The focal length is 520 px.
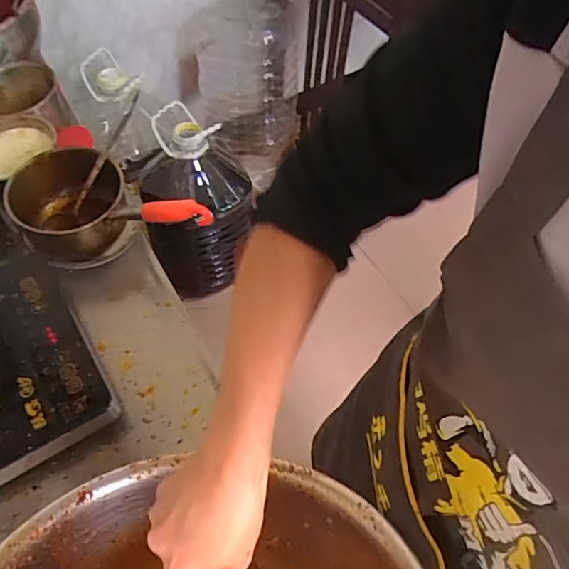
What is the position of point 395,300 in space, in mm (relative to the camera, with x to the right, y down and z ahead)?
(271, 42, 1315)

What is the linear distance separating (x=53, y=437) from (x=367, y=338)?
875 millimetres

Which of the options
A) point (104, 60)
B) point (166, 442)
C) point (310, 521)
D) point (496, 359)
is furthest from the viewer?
point (104, 60)

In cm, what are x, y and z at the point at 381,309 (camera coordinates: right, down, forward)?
(23.9, 6.3, 132.1)

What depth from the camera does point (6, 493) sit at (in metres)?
0.642

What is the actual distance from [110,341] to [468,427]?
1.874 feet

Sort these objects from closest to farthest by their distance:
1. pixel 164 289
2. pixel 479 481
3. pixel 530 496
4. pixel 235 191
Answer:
1. pixel 530 496
2. pixel 479 481
3. pixel 164 289
4. pixel 235 191

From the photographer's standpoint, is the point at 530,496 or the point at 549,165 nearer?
the point at 549,165

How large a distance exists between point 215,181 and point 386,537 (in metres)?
1.020

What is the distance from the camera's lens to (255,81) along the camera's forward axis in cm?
159.2

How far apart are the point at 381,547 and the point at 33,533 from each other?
12.92 inches

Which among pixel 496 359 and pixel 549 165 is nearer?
pixel 549 165

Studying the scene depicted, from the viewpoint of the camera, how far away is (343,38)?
4.952ft

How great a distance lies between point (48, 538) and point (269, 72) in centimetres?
140.0

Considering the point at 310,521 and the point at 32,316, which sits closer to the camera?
the point at 310,521

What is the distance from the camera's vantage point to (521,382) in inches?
9.41

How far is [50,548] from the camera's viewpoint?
0.488m

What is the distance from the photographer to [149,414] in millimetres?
698

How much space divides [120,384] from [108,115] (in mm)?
1193

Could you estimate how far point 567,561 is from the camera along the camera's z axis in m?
0.270

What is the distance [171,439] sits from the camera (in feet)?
2.238

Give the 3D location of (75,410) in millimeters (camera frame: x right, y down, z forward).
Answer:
(-259, 155, 624)

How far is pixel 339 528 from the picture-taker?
1.664 ft
